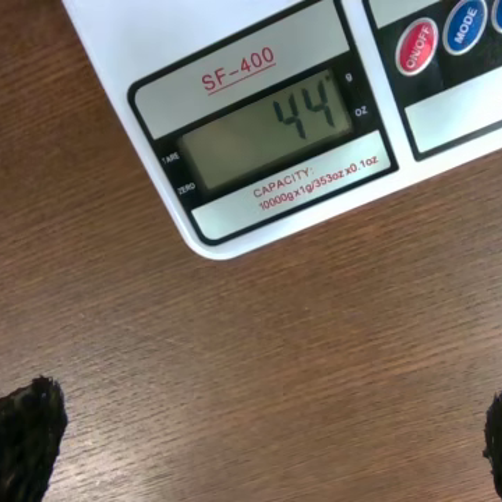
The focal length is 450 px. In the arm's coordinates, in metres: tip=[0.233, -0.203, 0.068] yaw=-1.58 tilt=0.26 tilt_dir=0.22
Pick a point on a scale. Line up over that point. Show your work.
Scale: at (297, 105)
Where the gripper would land: (294, 300)
Gap right in the image ≈ 0.001 m
Gap up in the image ≈ 0.068 m
Image right, in the arm's axes = (cos(yaw), sin(yaw)) = (cos(-1.58), sin(-1.58)) = (-0.009, -1.000)
Image up, in the arm's axes = (-sin(yaw), cos(yaw)) = (1.000, -0.009)
Move = gap right × image right + gap up × image up = 0.001 × (-0.009, -1.000) + 0.068 × (1.000, -0.009) = (0.068, -0.002) m
Goal = tip + move = (0.233, -0.203) + (0.068, -0.002) = (0.301, -0.205) m
Distance to move = √(0.068² + (-0.002)²) = 0.068 m
Lined up to begin with (within 0.02 m)? 0.068 ≥ 0.02, so no
